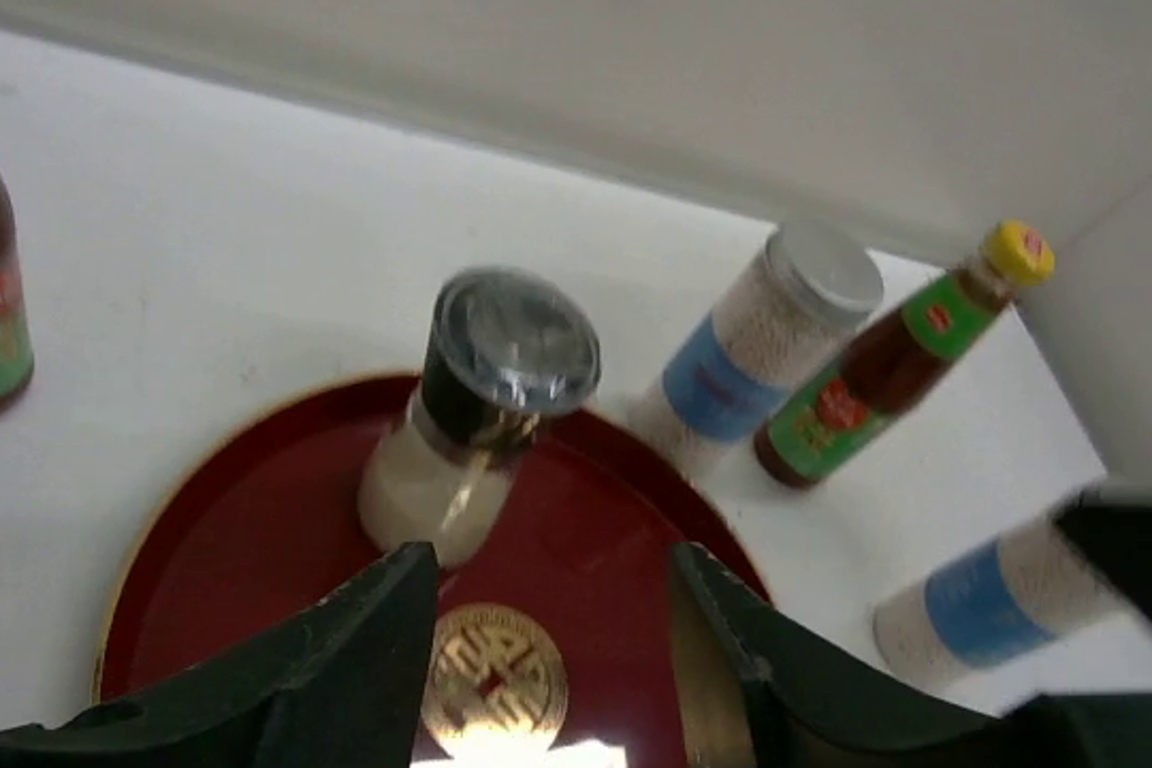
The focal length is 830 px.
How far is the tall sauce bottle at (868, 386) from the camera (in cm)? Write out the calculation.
Actual span: about 18.9 cm
Edge pixels: (773, 475), (1035, 233)
Apparent span = sqrt((1035 - 773)^2 + (475 - 233)^2) = 357 px
Distance = focal length * actual span / apparent span = 830 * 18.9 / 357 = 43.9 cm
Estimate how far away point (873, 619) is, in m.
0.482
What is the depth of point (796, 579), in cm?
47.3
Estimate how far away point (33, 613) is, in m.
0.300
